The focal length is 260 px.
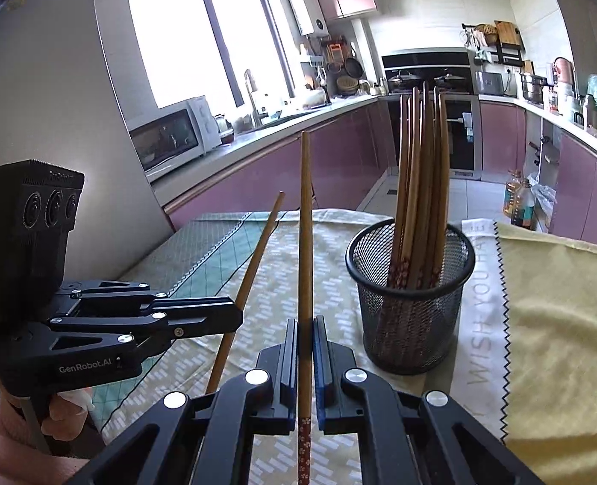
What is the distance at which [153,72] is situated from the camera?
1.062m

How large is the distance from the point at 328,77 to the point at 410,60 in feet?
2.731

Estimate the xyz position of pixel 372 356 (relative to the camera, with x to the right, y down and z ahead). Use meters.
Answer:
(0.060, 0.093, 0.195)

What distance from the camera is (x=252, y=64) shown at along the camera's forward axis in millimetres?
1701

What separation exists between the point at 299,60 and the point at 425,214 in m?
2.349

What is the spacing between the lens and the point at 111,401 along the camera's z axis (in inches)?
8.02

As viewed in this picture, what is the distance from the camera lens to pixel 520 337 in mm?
158

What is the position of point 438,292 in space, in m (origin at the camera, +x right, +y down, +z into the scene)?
(0.075, 0.025, 0.124)

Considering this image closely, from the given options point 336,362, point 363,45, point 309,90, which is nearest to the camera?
point 336,362

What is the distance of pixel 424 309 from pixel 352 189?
63.95 inches

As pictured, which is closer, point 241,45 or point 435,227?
point 435,227

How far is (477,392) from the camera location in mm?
139

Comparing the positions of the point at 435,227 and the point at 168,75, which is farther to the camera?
the point at 168,75

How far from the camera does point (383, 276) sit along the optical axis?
7.98 inches

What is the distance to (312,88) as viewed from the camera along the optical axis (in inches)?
78.11

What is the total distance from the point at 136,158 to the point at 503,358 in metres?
0.671

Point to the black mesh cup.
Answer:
[412,304]

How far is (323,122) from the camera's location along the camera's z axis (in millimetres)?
1292
